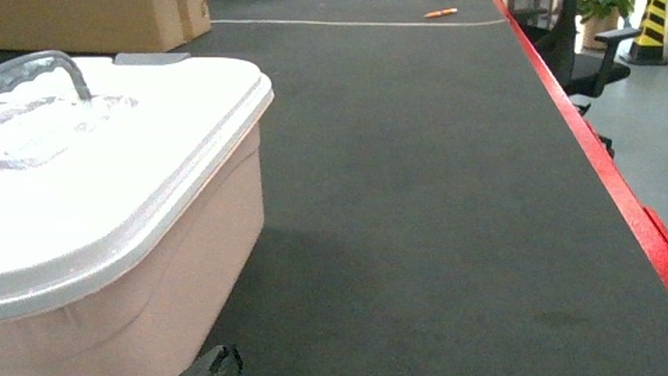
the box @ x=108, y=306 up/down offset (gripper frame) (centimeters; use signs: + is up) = -9.3
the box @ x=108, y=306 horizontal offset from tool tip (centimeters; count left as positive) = +15.3
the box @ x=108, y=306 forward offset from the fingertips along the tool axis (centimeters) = 13.4
